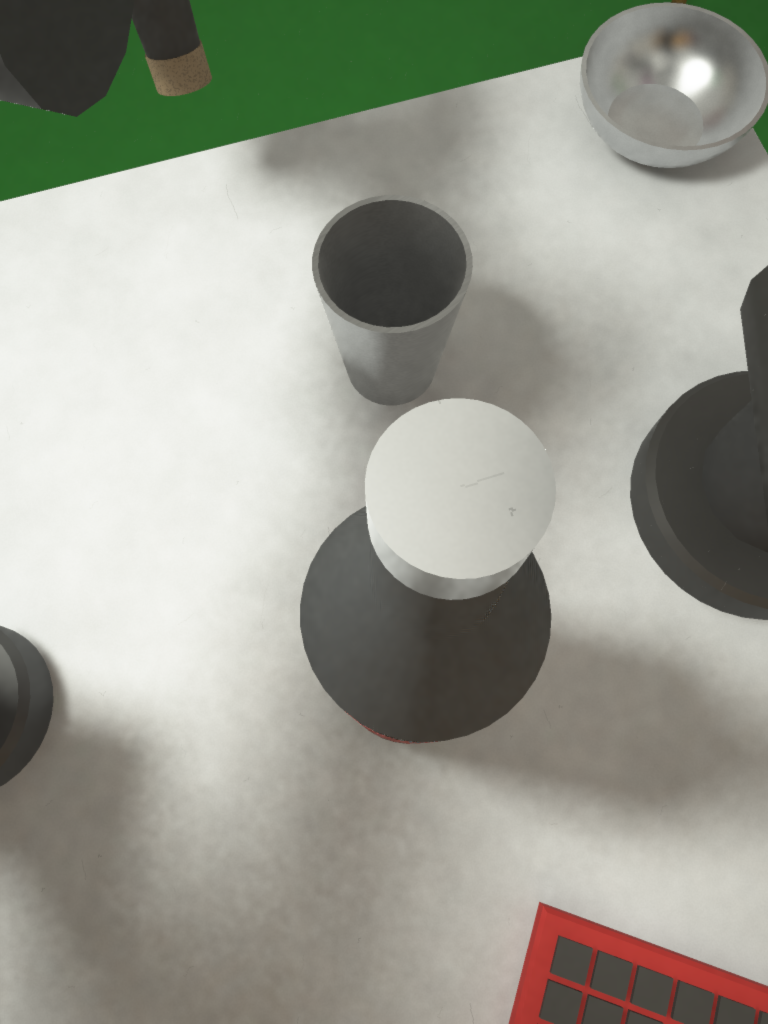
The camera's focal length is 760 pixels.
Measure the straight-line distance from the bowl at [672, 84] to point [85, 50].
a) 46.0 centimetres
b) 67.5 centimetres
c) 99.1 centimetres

a)

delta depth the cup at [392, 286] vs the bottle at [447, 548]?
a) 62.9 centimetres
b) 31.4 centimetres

b)

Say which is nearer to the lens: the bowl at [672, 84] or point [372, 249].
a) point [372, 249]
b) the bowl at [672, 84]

a)

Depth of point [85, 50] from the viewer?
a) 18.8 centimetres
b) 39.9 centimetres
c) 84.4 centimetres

a)

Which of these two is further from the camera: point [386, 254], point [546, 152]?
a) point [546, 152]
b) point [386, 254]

a)

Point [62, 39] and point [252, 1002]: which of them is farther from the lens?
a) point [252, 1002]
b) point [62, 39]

a)

